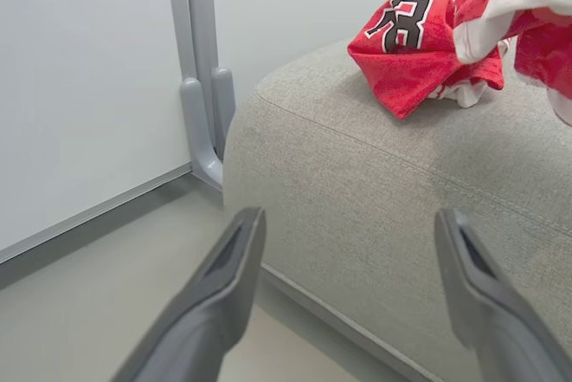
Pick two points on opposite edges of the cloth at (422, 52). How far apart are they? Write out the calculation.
Real span ≈ 11.7 cm
Edge pixels: (390, 0), (452, 99)
Span in pixels = √((452 - 390)² + (99 - 0)²) = 117 px
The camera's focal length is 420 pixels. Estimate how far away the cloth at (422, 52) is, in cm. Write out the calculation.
Distance from the camera = focal length · real span / span in pixels = 420 · 11.7 / 117 = 42.0 cm
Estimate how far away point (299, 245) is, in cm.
51.0
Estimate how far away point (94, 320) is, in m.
0.622
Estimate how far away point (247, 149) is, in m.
0.511
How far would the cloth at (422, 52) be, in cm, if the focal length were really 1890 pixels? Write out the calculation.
Distance from the camera = focal length · real span / span in pixels = 1890 · 11.7 / 117 = 189.0 cm
